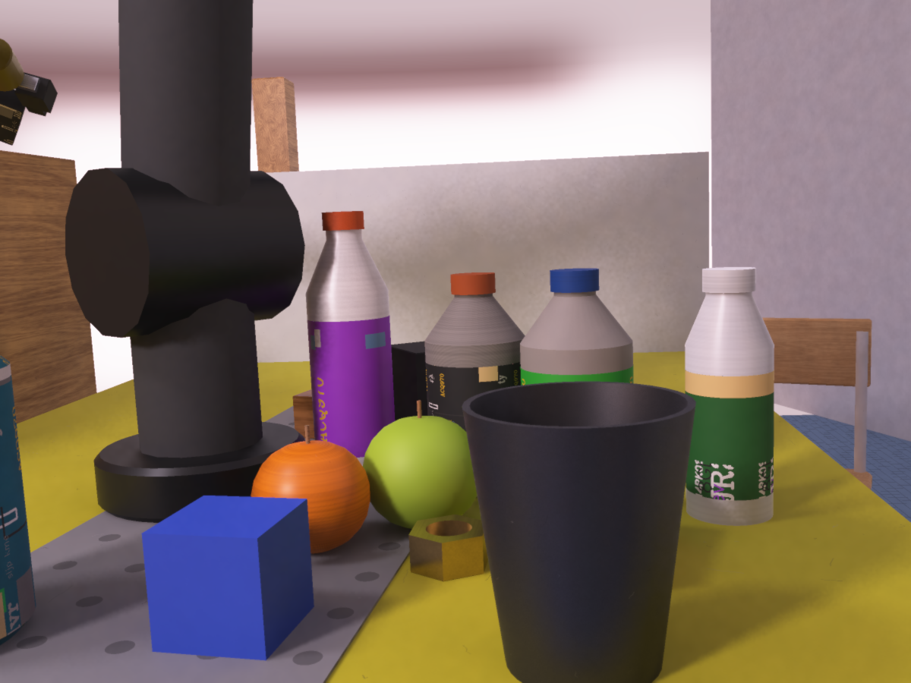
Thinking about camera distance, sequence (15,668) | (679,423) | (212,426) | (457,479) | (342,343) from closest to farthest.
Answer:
(679,423), (15,668), (457,479), (212,426), (342,343)

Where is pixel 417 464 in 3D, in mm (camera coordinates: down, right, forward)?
(68, -21, 494)

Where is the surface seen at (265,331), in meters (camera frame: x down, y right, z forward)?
(-0.014, -0.263, 1.229)

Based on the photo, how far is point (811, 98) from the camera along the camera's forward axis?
4.755 metres

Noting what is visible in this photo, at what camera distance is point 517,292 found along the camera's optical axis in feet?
3.899

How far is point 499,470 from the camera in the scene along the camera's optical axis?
1.068 ft

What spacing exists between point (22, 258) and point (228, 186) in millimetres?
674

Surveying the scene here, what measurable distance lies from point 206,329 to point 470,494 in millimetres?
202

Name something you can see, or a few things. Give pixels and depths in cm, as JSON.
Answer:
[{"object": "block", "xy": [228, 576], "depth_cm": 36.9}]

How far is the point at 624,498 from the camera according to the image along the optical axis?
0.314m

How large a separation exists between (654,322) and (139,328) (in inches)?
30.62

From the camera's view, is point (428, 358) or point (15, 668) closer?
point (15, 668)

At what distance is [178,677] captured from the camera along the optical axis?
0.360m

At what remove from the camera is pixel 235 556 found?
0.367m

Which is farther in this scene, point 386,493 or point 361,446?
point 361,446

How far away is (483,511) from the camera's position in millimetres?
345

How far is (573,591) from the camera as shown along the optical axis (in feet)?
1.058

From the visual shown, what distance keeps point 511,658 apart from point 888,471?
12.940ft
